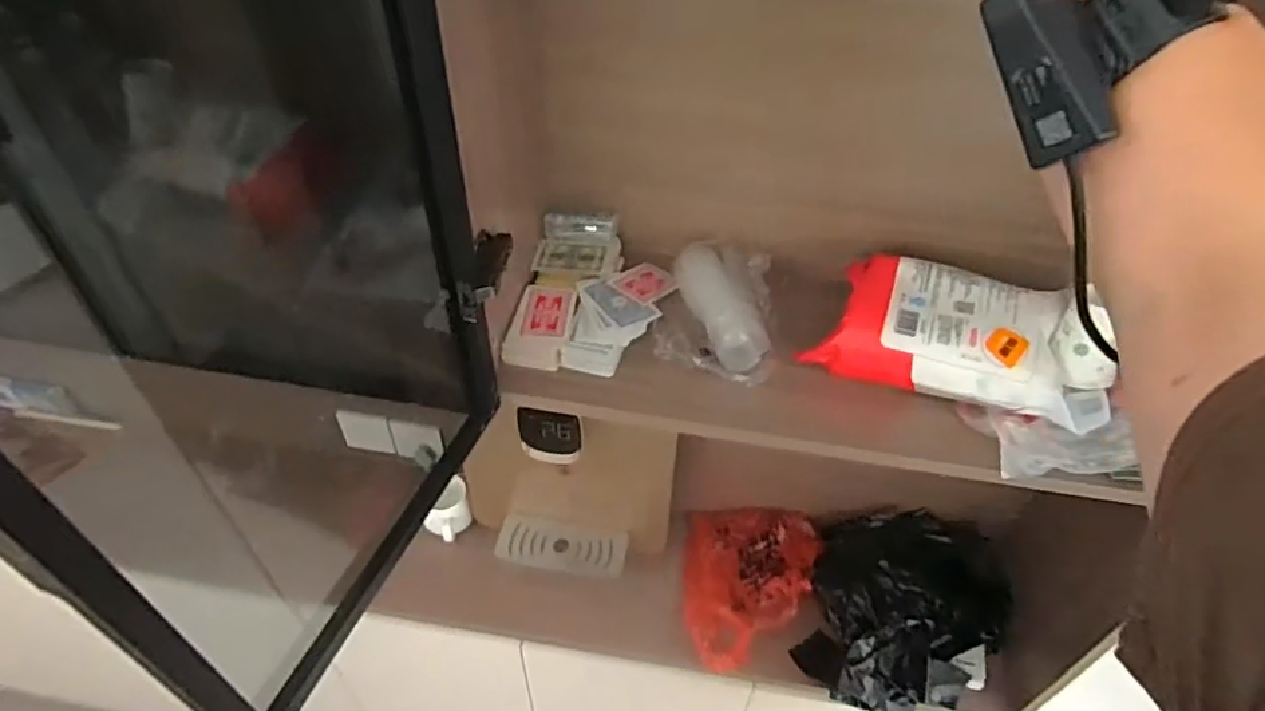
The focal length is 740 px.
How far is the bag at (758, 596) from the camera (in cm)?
114.7
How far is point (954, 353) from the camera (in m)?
0.72
